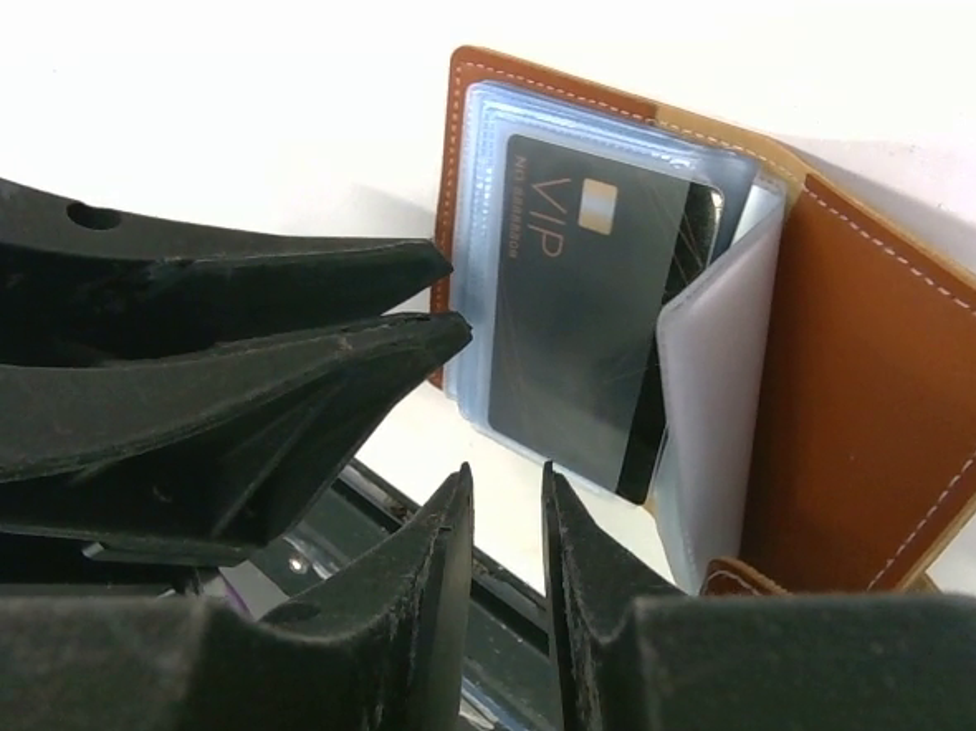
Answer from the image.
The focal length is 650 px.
To switch this shot from landscape to portrait, suppose you rotate it a quarter turn to the left, counterclockwise. Would the black credit card located at (604, 235) then sit below or above the wallet?
Answer: below
Reading the photo as a north-up map, which of the wallet or the black credit card located at (604, 235) would you reach first when walking in from its northern edge?
Answer: the black credit card
Viewed from the camera, which direction does the wallet move if it trades places with the black credit card located at (604, 235): left or right?
Answer: left
